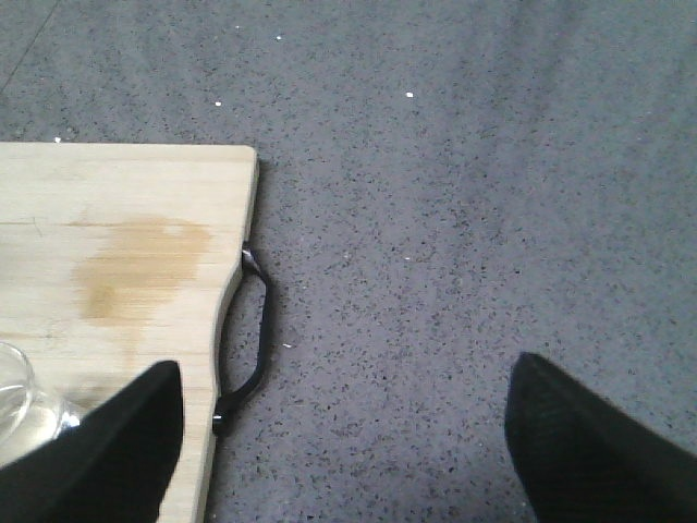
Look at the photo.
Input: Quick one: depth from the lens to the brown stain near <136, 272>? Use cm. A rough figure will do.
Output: 31
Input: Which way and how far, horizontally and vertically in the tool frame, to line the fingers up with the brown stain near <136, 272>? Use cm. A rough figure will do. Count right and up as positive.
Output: (-12, -5)
